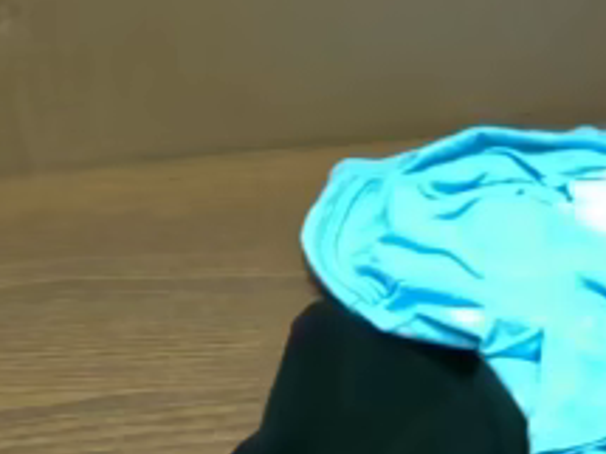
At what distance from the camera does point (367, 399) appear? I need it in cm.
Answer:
39.3 cm from the camera.
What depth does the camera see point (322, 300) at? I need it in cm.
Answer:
It's roughly 45.3 cm from the lens.
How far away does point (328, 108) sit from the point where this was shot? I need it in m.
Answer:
0.630 m from the camera.
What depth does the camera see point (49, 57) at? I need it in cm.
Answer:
Around 58.4 cm.
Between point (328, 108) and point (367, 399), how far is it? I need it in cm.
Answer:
The distance is about 28.0 cm.
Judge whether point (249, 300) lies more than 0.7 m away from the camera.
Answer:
Nope.
